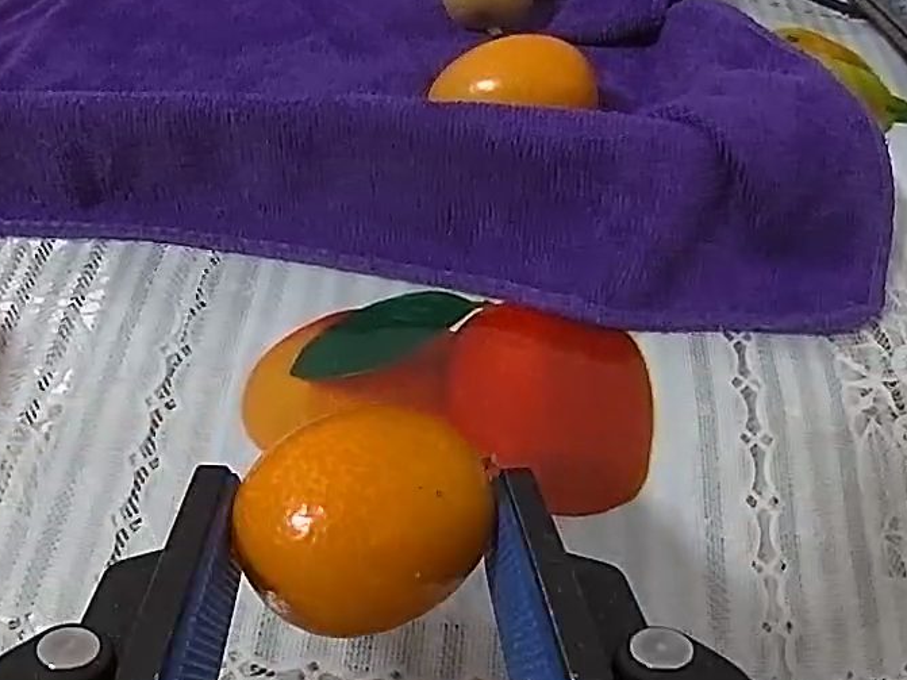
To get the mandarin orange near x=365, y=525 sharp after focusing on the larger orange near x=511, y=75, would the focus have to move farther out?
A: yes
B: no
B

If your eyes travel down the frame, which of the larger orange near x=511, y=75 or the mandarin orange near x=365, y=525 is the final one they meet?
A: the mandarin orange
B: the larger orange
A

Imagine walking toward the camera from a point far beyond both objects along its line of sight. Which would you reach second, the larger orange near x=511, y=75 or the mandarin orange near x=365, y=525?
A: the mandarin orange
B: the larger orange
A

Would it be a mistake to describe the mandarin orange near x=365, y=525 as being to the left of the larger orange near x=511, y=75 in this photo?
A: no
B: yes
A

